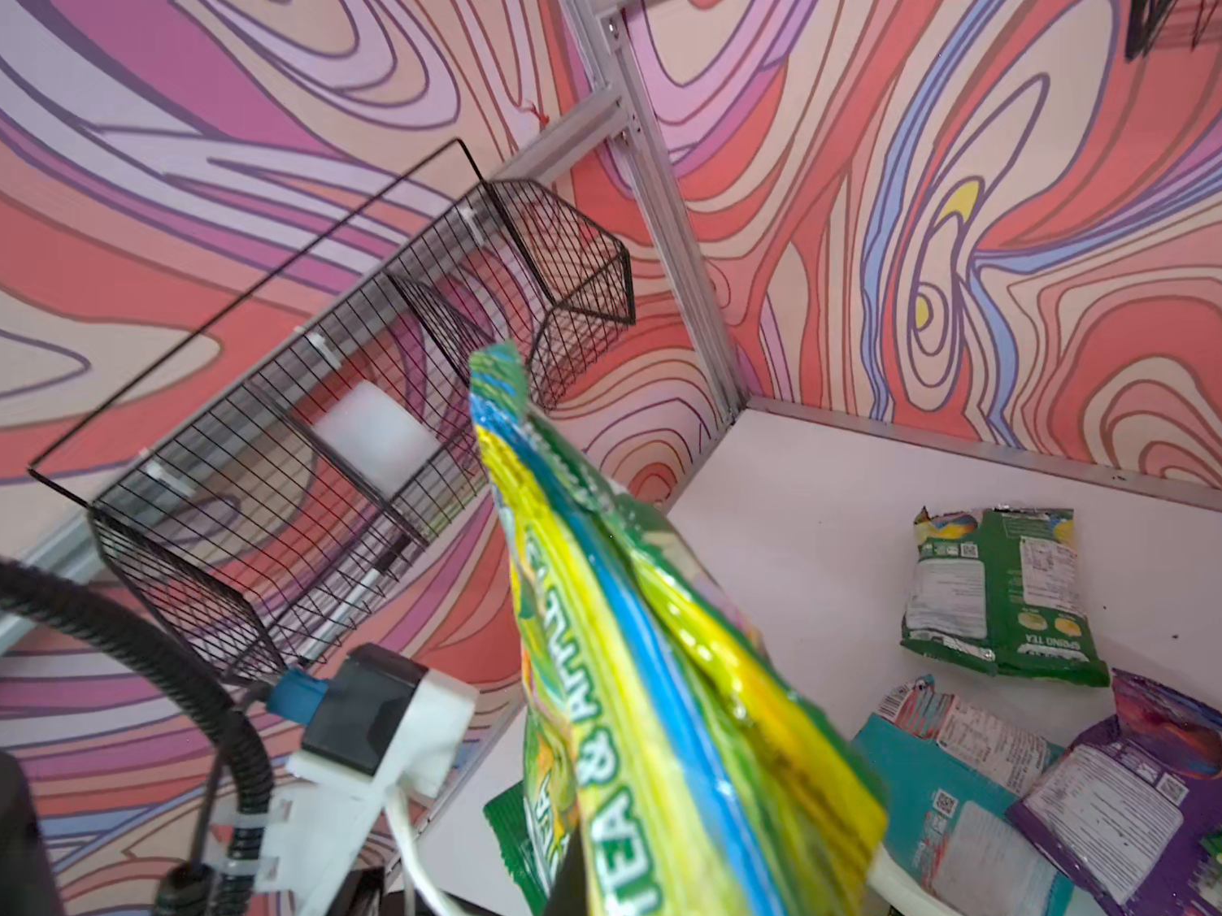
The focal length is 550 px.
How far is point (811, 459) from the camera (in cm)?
65.3
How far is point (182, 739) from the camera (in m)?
0.447
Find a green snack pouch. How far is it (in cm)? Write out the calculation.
Pixel: (993, 611)
Opposite edges: (1003, 673), (1022, 509)
Apparent size = √((1022 − 1003)² + (673 − 509)²) = 165 px
Actual size ≈ 14.0 cm
Distance = focal length × actual size / apparent size = 550 × 14.0 / 165 = 46.7 cm
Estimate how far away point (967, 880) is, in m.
0.336
